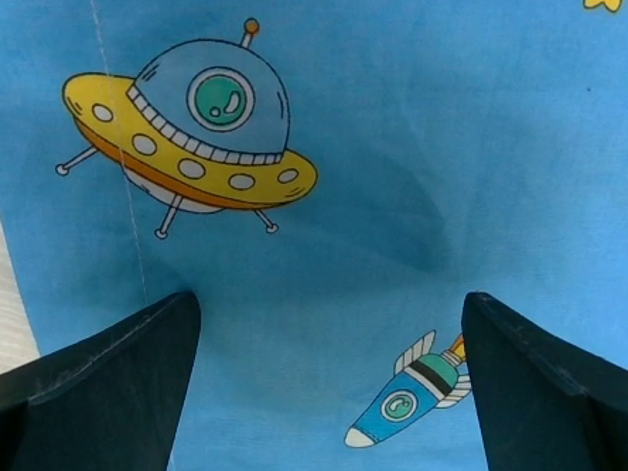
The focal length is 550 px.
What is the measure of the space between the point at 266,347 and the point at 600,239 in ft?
0.330

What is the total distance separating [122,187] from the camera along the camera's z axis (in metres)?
0.131

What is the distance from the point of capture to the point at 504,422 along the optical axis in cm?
10.7

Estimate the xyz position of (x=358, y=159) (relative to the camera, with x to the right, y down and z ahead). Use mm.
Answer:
(11, -18, 133)

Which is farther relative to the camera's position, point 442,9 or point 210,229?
point 210,229

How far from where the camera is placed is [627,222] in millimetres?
151

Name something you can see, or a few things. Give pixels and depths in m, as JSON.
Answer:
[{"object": "cloth", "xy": [440, 103], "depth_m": 0.129}]

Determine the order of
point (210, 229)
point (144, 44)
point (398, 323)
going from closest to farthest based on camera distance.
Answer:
point (144, 44)
point (210, 229)
point (398, 323)

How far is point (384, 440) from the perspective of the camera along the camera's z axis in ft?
0.606

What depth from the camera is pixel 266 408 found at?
0.171 meters

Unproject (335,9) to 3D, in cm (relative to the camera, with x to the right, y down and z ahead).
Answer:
(0.5, -4.8, 11.6)

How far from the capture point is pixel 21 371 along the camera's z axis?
0.093 meters

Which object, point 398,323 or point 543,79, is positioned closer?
point 543,79

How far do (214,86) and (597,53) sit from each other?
89mm

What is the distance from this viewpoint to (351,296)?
15.4 cm

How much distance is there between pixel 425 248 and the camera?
0.148m

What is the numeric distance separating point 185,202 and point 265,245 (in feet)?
0.074
